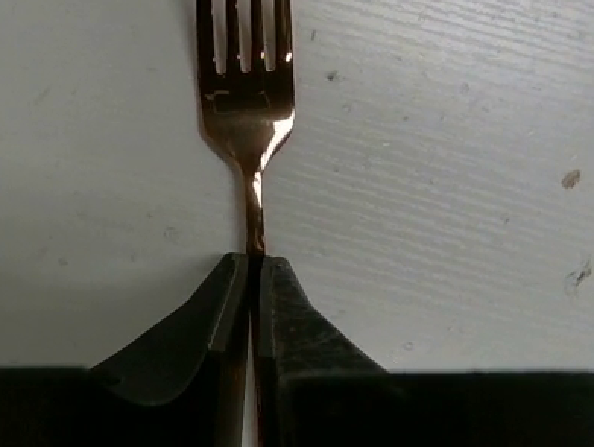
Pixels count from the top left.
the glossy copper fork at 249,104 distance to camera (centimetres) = 14.3
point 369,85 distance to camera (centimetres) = 14.9
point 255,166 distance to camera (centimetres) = 14.5
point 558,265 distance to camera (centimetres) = 16.3
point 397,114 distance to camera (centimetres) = 15.1
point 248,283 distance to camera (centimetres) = 14.6
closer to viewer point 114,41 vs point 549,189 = point 114,41
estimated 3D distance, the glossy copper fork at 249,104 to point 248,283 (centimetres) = 4.4
